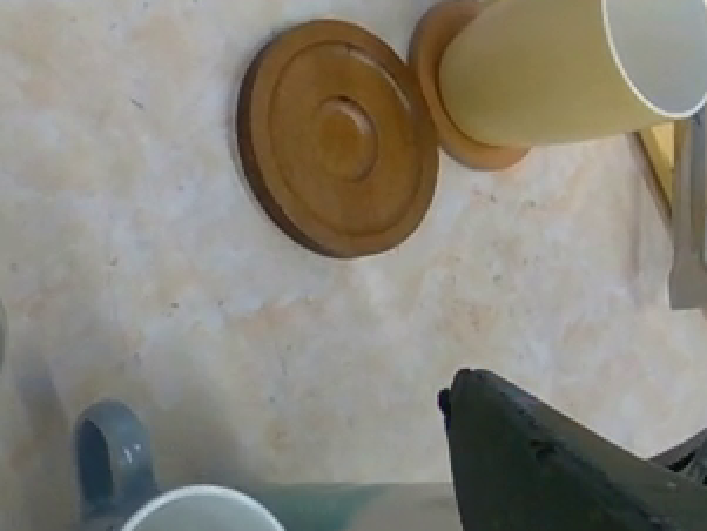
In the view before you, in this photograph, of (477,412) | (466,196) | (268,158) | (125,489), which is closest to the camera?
(477,412)

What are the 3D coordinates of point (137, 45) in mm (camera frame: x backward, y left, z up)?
(-415, 91, 92)

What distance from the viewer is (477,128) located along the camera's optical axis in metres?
0.513

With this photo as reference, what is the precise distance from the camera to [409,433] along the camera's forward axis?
18.99 inches

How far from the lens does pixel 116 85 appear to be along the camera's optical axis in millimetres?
406

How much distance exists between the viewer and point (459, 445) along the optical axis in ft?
0.485

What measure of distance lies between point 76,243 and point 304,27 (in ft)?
0.498

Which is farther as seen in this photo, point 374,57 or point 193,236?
point 374,57

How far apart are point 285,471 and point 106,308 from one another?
0.350ft

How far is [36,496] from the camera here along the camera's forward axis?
0.359 meters

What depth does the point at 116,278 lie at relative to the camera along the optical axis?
39.4 centimetres

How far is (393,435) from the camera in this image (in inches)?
18.70

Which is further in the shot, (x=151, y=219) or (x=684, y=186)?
(x=684, y=186)

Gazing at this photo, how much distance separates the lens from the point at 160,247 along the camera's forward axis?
16.10 inches

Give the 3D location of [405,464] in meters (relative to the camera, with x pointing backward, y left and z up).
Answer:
(-0.478, -0.021, -0.091)

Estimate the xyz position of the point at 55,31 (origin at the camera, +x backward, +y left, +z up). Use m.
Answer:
(-0.391, 0.119, 0.093)

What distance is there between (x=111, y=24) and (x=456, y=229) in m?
0.204

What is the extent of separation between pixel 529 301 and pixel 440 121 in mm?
107

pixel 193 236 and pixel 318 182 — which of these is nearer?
pixel 193 236

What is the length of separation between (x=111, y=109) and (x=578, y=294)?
28.8cm

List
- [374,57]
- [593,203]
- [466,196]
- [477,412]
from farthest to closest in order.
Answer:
[593,203] > [466,196] > [374,57] > [477,412]

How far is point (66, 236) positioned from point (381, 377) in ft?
0.545

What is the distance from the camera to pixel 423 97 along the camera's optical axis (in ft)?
1.673
